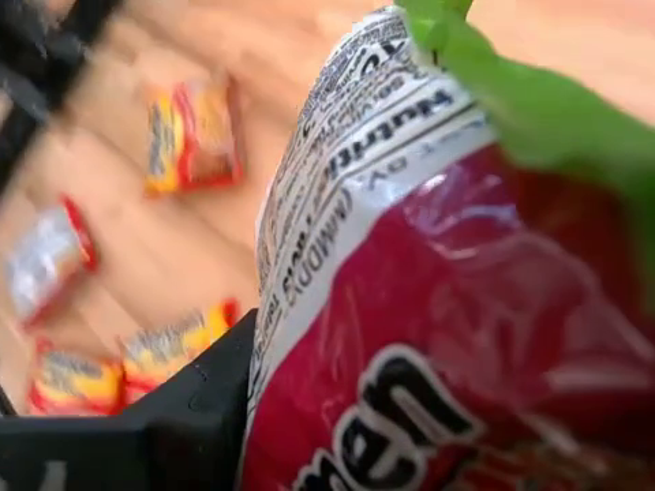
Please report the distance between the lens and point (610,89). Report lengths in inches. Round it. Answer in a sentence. The camera's distance to point (610,89) comes out to 14 inches.
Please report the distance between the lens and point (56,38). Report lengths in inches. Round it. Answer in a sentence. The camera's distance to point (56,38) comes out to 23 inches.
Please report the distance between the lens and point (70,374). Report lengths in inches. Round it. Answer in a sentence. The camera's distance to point (70,374) comes out to 17 inches.
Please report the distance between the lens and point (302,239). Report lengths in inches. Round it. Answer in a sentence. The camera's distance to point (302,239) comes out to 3 inches.
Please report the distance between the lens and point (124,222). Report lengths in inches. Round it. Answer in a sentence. The camera's distance to point (124,222) comes out to 20 inches.
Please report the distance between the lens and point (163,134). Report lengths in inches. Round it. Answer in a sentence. The camera's distance to point (163,134) comes out to 18 inches.
